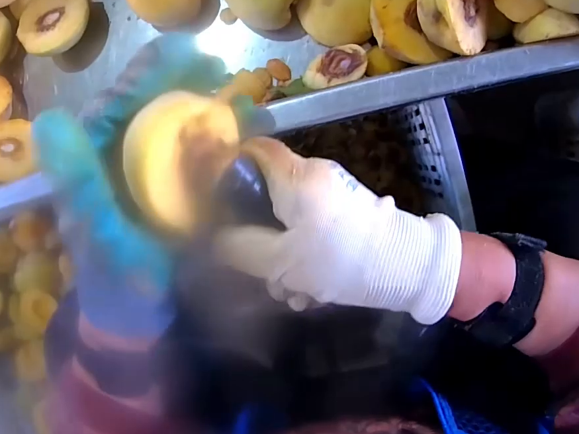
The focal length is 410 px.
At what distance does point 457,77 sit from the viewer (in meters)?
0.232

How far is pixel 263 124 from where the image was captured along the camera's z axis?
244 mm

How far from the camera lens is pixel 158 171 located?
0.173m

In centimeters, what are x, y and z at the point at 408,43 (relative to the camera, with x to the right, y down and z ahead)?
(8.0, -10.8, 23.8)

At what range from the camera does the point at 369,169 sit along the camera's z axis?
0.626 m

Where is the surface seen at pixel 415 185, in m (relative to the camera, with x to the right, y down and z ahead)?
(0.192, -0.044, 0.596)

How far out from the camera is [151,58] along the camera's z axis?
16.8cm

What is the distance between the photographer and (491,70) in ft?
0.752

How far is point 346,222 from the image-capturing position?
0.603 feet

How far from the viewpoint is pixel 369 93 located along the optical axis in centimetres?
24.0

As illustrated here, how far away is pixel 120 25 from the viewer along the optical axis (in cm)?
29.2

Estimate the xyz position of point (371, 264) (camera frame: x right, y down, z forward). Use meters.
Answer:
(0.038, 0.022, 0.182)
